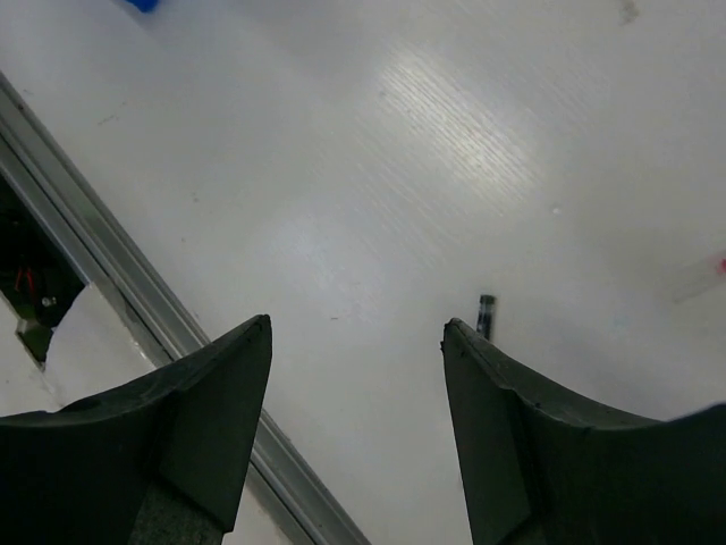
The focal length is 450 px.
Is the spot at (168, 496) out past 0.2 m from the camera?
no
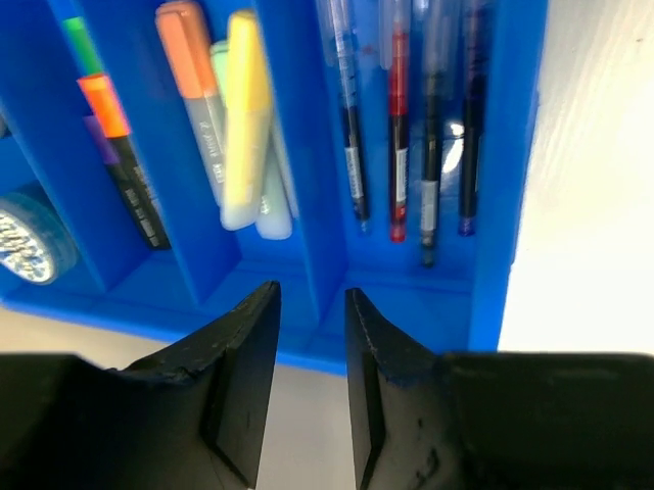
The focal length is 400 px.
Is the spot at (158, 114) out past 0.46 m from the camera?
no
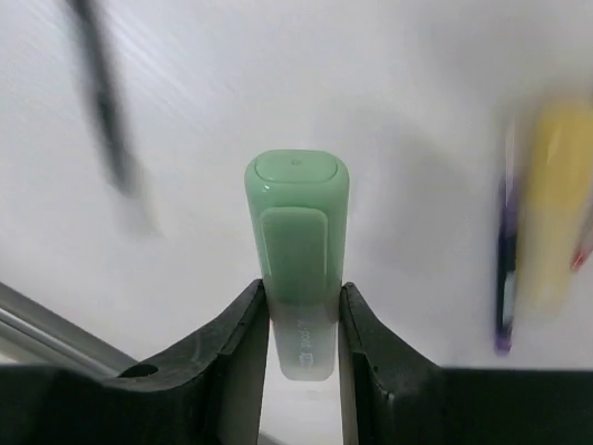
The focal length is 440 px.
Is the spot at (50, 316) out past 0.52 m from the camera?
no
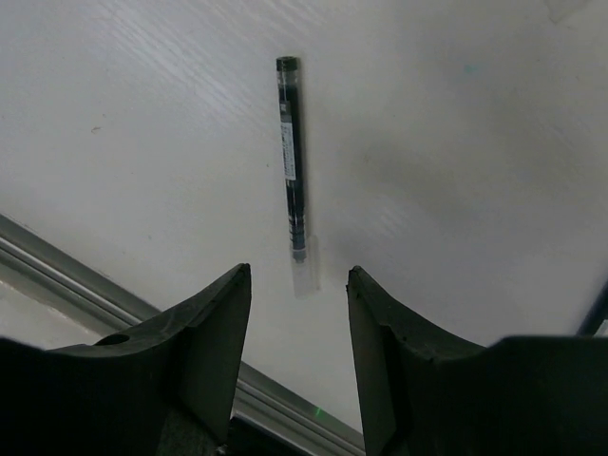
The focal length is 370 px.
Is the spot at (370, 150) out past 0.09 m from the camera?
yes
